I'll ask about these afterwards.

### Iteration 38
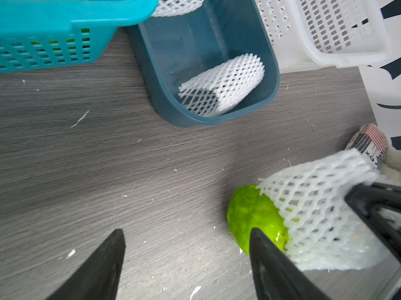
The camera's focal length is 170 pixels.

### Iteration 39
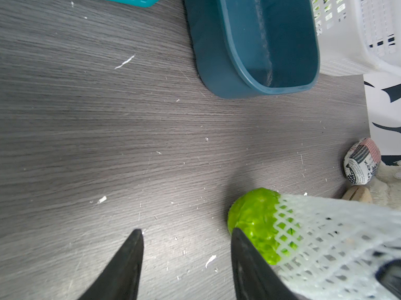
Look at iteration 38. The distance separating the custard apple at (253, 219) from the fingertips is 4 in.

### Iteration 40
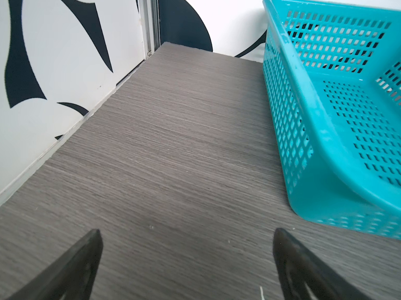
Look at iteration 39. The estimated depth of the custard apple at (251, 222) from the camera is 7 in.
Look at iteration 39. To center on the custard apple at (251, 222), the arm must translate right.
